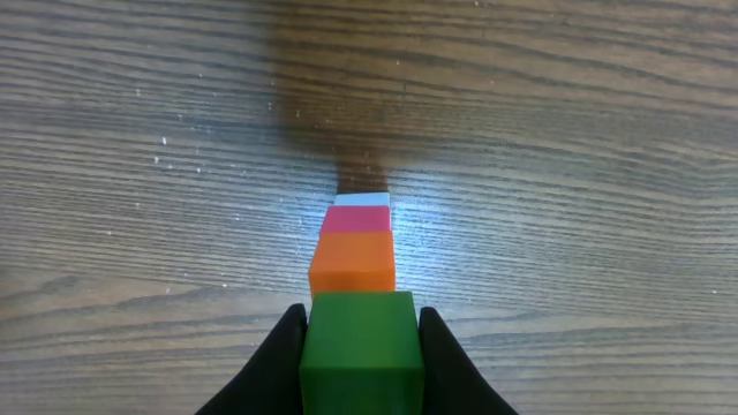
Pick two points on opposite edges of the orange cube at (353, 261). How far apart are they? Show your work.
True size ≈ 2.5 cm
Edge pixels: (312, 264), (394, 260)
Size in the image = √((394 − 312)² + (264 − 260)²) = 82 px
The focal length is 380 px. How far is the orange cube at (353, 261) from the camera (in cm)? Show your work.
Distance from the camera = focal length × true size / size in the image = 380 × 2.5 / 82 = 11.6 cm
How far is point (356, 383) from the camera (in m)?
0.075
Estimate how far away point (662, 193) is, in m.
0.179
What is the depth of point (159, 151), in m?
0.178
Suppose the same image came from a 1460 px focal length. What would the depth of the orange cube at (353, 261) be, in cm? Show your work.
Distance from the camera = focal length × true size / size in the image = 1460 × 2.5 / 82 = 44.5 cm
